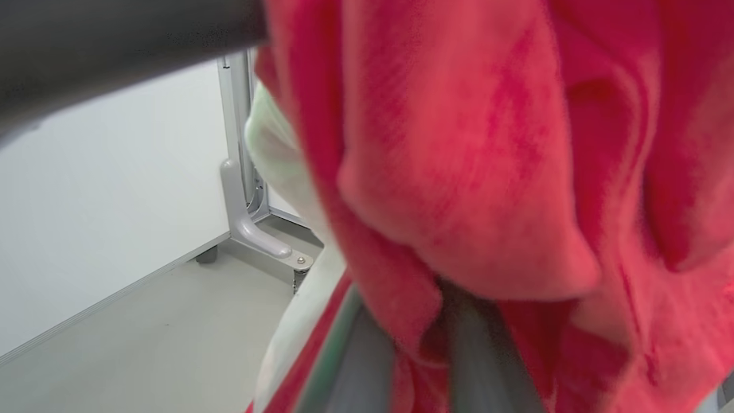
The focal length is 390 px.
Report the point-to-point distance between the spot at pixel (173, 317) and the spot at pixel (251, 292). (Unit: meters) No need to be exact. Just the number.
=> 0.15
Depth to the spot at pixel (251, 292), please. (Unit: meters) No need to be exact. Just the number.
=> 0.87
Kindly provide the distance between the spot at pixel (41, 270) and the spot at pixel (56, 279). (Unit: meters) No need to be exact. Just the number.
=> 0.03
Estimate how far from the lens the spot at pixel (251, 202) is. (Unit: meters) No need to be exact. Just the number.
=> 1.00
